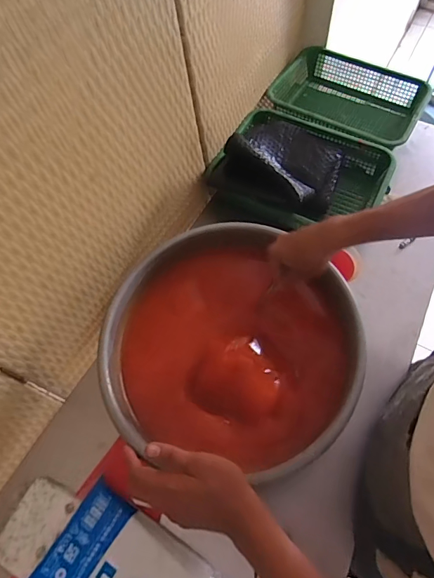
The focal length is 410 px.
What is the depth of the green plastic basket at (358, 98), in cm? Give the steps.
Opposite edges: (279, 73), (418, 120)
Actual span ~ 37.6 cm
Span in pixels = sqrt((418 - 279)**2 + (120 - 73)**2) = 147 px
Depth = focal length * actual span / span in pixels = 410 * 37.6 / 147 = 104.9 cm
